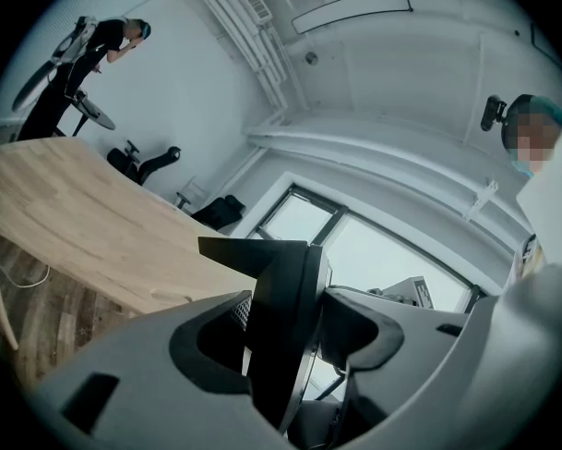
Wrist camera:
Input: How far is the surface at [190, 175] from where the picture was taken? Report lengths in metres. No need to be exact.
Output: 2.0m
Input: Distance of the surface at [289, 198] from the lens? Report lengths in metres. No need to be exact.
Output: 2.1m
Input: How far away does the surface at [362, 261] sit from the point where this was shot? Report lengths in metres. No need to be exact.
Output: 1.3m
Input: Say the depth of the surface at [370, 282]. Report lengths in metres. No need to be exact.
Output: 1.2m
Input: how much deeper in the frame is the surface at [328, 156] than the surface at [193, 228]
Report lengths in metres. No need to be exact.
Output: 0.6m
